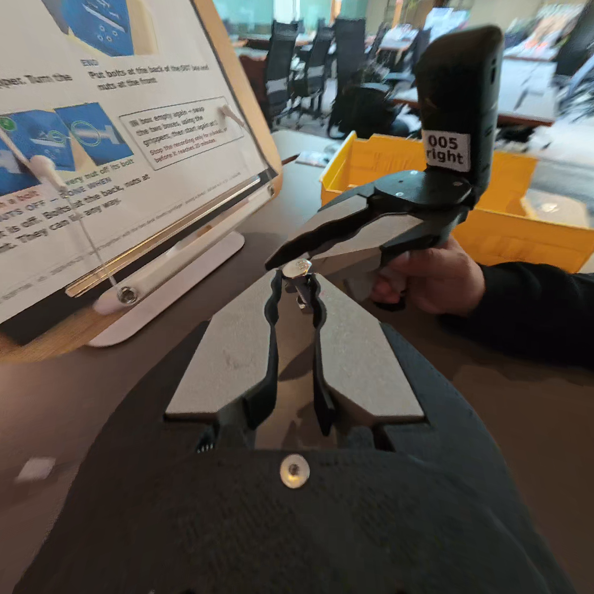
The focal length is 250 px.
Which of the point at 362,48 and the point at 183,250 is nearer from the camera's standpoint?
the point at 183,250

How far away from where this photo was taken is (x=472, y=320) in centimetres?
23.5

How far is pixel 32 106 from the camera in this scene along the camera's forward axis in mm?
151

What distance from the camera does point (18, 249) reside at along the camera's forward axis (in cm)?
14.4

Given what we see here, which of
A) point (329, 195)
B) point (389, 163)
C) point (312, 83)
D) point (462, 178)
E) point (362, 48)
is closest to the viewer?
point (462, 178)

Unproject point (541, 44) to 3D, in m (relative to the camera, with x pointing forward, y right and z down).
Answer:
(3.874, 3.806, -3.927)

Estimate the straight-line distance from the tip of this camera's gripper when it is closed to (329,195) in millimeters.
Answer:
179

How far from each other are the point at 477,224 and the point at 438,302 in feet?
0.346

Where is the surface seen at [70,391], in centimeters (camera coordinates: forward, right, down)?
(21.4, -19.5, 8.1)

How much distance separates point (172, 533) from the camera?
4.2 centimetres

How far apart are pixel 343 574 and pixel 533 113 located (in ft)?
6.095

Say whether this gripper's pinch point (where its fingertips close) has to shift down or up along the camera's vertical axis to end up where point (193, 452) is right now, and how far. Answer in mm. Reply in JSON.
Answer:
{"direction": "down", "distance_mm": 50}

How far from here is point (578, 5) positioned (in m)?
3.699

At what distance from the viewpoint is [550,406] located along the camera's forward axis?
0.223 metres

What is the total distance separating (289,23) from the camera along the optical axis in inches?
81.24

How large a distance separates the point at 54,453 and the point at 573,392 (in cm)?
43.9

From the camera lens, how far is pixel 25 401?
0.681ft

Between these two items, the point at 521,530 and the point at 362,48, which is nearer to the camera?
the point at 521,530

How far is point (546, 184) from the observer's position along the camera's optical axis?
2.454 meters

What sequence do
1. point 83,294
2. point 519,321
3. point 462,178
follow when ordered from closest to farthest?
point 83,294
point 462,178
point 519,321

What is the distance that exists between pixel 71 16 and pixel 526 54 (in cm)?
631.0

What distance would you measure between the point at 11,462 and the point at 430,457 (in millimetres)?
277

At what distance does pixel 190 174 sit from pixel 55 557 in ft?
0.818

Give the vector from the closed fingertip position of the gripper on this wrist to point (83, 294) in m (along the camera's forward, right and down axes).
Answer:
(0.011, -0.139, 0.013)

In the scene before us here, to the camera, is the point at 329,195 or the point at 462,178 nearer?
the point at 462,178

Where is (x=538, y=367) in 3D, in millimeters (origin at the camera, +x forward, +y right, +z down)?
(246, 238, 70)

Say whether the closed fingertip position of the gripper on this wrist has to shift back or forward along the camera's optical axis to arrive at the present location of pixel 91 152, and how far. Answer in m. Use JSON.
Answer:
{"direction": "forward", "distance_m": 0.020}
